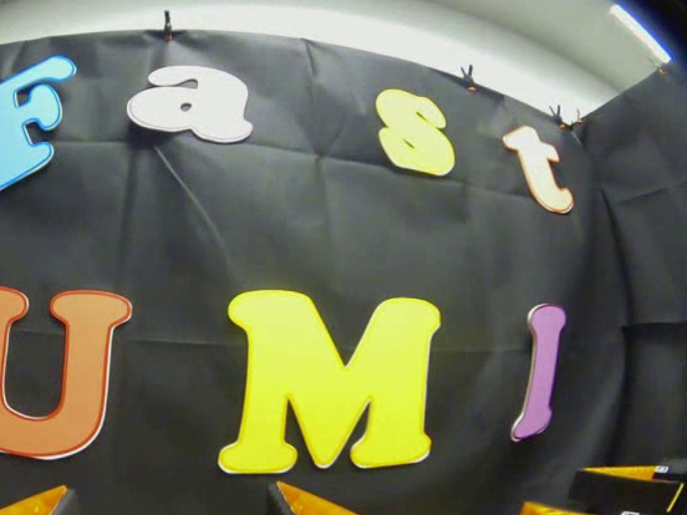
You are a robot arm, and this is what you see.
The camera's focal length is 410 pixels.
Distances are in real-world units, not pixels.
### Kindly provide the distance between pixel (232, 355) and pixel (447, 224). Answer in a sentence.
My estimate is 482 millimeters.

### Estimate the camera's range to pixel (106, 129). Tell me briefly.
Approximately 545 millimeters.

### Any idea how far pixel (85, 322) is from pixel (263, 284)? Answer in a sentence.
That's roughly 264 millimeters.

